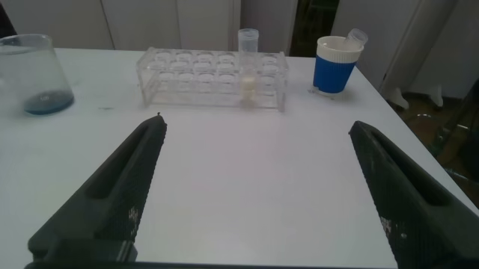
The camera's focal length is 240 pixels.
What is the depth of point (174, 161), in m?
0.318
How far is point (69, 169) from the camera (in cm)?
30.1
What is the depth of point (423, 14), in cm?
129.0
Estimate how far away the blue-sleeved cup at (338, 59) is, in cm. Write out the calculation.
True size ≈ 10.3 cm
Endpoints: (335, 94), (341, 36)
Size in the image = √((341 - 335)² + (94 - 36)²) = 58 px
Distance from the camera = focal length × true size / size in the image = 240 × 10.3 / 58 = 42.6 cm
